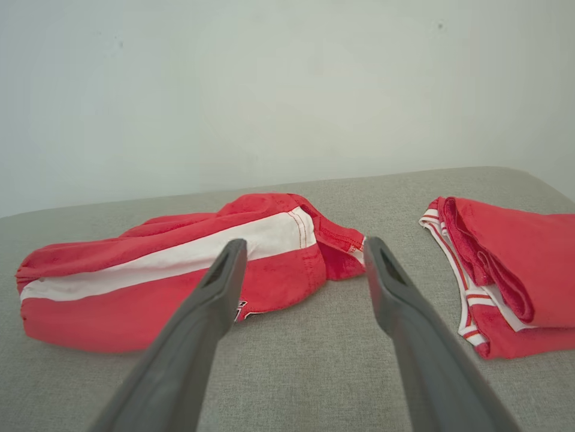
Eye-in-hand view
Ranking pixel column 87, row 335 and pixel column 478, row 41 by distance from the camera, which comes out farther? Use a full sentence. Of pixel column 87, row 335 and pixel column 478, row 41, the more remote from the camera is pixel column 478, row 41.
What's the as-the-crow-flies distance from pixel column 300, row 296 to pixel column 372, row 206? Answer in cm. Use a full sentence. Going straight from pixel column 300, row 296 to pixel column 372, row 206 covers 18.9 cm.
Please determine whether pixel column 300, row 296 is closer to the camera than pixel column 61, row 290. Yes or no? Yes.
